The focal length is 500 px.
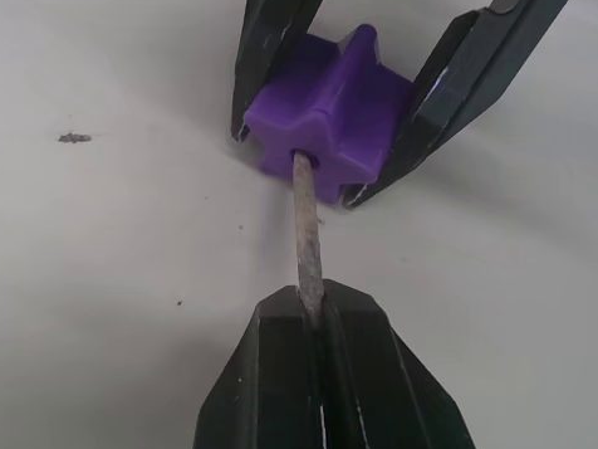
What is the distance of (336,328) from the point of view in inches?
2.85

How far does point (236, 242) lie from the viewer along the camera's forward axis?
0.416 ft

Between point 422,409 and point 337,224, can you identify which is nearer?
point 422,409

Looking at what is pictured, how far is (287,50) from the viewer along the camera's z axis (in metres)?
0.116

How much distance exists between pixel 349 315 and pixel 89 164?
8.6 cm

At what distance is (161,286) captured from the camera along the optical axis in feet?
0.384

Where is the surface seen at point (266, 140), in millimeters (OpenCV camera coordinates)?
(-8, -20, 122)

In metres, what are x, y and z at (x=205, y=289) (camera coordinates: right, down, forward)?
(-0.023, 0.016, 0.119)

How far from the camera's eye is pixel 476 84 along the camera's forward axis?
110mm

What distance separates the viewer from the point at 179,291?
11.8 centimetres

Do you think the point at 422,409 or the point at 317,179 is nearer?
the point at 422,409

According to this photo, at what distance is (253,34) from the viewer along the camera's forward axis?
11.0 cm

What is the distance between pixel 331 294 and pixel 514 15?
0.069 meters

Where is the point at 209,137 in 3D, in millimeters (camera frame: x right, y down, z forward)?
(-25, -24, 136)

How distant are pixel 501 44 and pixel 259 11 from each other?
5.1cm

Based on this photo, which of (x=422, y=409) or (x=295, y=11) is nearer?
(x=422, y=409)

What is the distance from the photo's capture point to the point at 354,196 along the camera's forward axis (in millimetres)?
133

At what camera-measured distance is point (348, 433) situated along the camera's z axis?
0.061 m

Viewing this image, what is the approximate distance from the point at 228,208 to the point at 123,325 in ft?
0.131
